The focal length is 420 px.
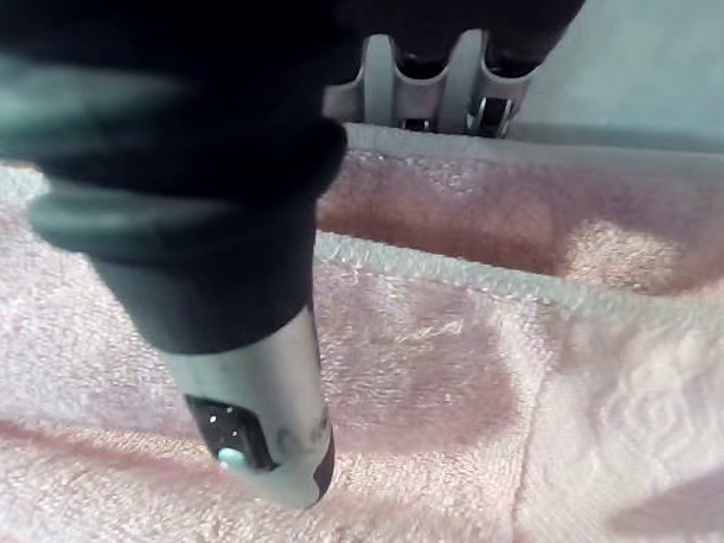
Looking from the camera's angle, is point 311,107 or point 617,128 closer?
point 311,107

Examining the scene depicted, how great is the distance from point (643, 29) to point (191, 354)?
0.15 meters

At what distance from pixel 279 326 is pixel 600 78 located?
0.13 m

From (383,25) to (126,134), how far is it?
0.05 meters

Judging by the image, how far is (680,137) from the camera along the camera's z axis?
13.8 centimetres

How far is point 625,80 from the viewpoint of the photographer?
0.13 metres

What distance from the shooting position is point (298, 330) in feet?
0.23

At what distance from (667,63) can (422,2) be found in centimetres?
10.3

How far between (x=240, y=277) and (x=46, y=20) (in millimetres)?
34

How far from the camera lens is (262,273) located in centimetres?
5.8

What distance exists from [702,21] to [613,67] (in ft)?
0.09

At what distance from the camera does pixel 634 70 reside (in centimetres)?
13.0

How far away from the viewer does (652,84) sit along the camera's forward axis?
0.433 feet

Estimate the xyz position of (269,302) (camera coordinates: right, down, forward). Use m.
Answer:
(-0.014, 0.005, 0.062)

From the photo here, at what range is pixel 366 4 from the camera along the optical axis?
6.2cm

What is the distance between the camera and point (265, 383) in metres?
0.07

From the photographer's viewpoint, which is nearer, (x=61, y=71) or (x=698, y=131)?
(x=61, y=71)

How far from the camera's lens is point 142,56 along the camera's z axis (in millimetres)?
42

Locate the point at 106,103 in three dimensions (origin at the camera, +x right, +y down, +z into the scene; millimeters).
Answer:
(-27, -18, 43)

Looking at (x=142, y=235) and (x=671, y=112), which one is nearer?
(x=142, y=235)

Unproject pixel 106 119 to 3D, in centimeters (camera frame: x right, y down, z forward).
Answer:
(-2.8, -1.7, 4.4)
